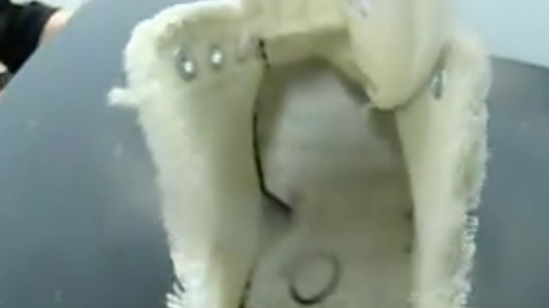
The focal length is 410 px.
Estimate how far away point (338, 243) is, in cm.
16.7
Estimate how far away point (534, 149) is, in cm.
24.1
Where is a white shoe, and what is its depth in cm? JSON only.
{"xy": [313, 102], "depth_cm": 23.9}
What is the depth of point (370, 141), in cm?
21.7
